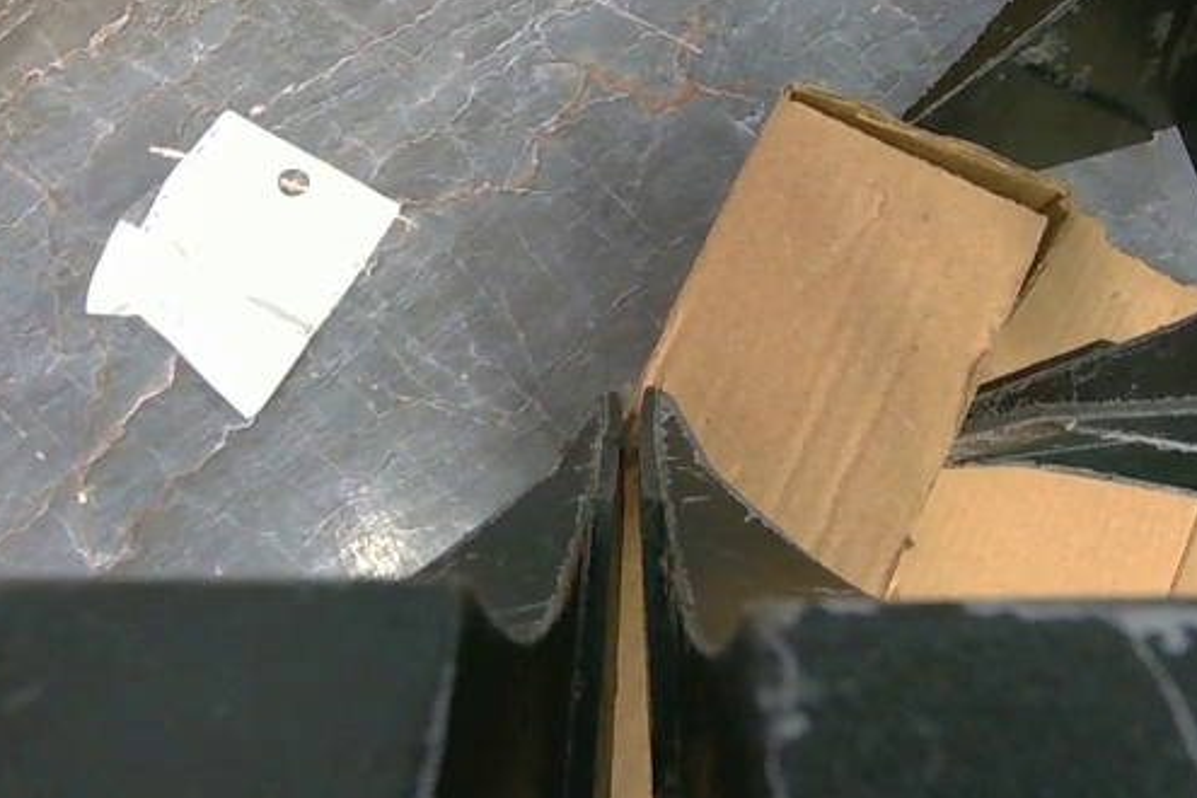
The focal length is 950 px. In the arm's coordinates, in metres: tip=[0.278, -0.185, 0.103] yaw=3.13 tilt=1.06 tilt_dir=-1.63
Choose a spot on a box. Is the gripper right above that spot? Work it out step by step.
Box: at (883, 269)
Where the gripper would land: (602, 444)
Gap right in the image ≈ 0.043 m
Gap up in the image ≈ 0.024 m
Image right, in the arm's axes = (cos(yaw), sin(yaw)) = (cos(3.13), sin(3.13)) = (-1.000, 0.012)
Image up, in the arm's axes = (-sin(yaw), cos(yaw)) = (-0.012, -1.000)
Move = gap right × image right + gap up × image up = 0.043 × (-1.000, 0.012) + 0.024 × (-0.012, -1.000) = (-0.043, -0.023) m
Goal = tip + move = (0.278, -0.185) + (-0.043, -0.023) = (0.235, -0.208) m
Length of the move = √((-0.043)² + (-0.023)²) = 0.049 m
Lined up (within 0.02 m)? 0.049 ≥ 0.02, so no
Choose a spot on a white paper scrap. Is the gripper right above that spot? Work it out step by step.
White paper scrap: at (255, 235)
Where the gripper would land: (602, 444)
Gap right in the image ≈ -0.087 m
Gap up in the image ≈ 0.051 m
Image right, in the arm's axes = (cos(yaw), sin(yaw)) = (cos(3.13), sin(3.13)) = (-1.000, 0.012)
Image up, in the arm's axes = (-sin(yaw), cos(yaw)) = (-0.012, -1.000)
Move = gap right × image right + gap up × image up = -0.087 × (-1.000, 0.012) + 0.051 × (-0.012, -1.000) = (0.086, -0.052) m
Goal = tip + move = (0.278, -0.185) + (0.086, -0.052) = (0.364, -0.237) m
Length of the move = √(0.086² + (-0.052)²) = 0.100 m
Lined up (within 0.02 m)? 0.100 ≥ 0.02, so no
